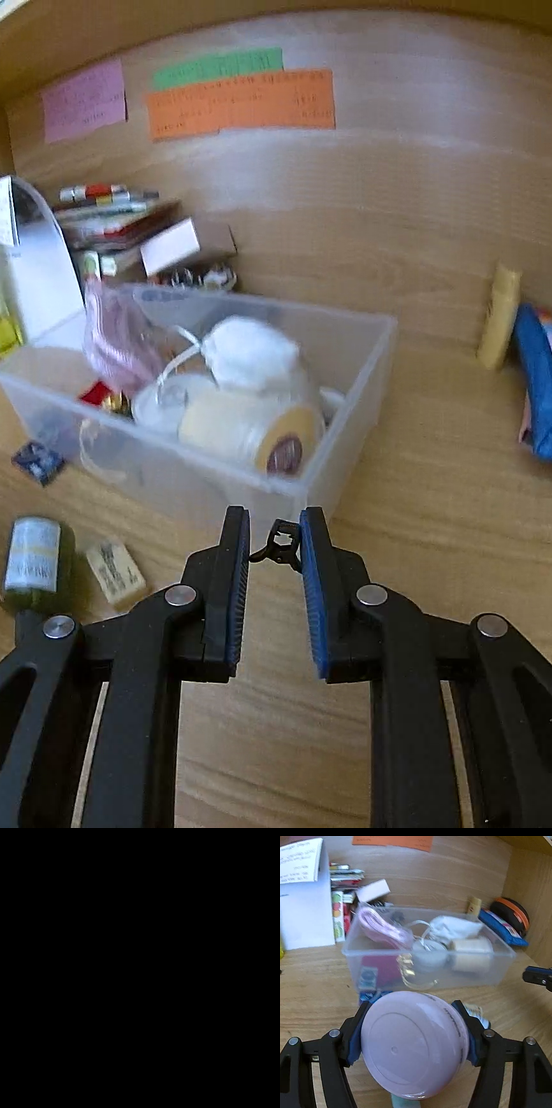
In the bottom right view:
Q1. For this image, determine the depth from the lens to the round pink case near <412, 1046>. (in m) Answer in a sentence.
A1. Looking through the camera, the round pink case near <412, 1046> is about 0.072 meters away.

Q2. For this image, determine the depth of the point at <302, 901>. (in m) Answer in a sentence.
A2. Looking through the camera, the point at <302, 901> is about 0.201 meters away.

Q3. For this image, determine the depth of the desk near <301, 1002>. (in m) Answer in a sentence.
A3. Looking through the camera, the desk near <301, 1002> is about 0.168 meters away.

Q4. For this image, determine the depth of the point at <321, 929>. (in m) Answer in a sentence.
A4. Looking through the camera, the point at <321, 929> is about 0.251 meters away.

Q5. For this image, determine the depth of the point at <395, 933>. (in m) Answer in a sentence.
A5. Looking through the camera, the point at <395, 933> is about 0.218 meters away.

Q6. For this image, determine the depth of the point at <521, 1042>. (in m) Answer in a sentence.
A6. Looking through the camera, the point at <521, 1042> is about 0.067 meters away.

